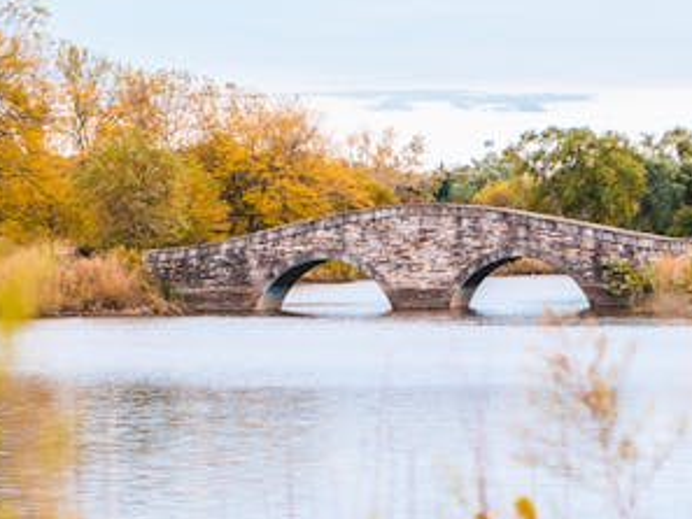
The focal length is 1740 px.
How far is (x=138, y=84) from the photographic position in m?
60.7

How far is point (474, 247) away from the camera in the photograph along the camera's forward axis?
1883 inches

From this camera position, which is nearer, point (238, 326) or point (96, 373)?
point (96, 373)

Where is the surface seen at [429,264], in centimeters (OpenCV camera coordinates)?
(232, 13, 4837)

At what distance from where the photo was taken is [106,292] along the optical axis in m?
46.5

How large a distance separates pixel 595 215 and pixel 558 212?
1589 mm

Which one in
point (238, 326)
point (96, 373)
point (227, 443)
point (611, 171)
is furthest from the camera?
point (611, 171)

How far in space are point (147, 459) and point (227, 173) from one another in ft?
139

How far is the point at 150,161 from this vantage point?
48818mm

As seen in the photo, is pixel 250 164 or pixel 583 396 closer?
pixel 583 396

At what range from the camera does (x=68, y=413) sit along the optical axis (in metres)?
20.8

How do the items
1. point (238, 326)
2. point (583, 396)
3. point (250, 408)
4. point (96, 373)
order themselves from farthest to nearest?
point (238, 326), point (96, 373), point (250, 408), point (583, 396)

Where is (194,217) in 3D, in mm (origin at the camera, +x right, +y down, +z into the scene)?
(-4916, -1361, 56320)

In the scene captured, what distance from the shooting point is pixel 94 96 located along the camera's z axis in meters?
59.7

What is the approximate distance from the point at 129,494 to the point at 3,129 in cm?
3534

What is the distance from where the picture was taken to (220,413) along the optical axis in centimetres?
2200

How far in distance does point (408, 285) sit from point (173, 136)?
15232 millimetres

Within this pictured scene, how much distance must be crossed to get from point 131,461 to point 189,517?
3.45 meters

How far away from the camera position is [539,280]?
79.8 meters

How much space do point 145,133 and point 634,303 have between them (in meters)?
16.0

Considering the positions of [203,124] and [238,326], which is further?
[203,124]

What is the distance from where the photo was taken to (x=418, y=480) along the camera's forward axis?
14.8 meters

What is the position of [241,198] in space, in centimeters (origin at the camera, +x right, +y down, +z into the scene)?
(-363, -210, 6012)
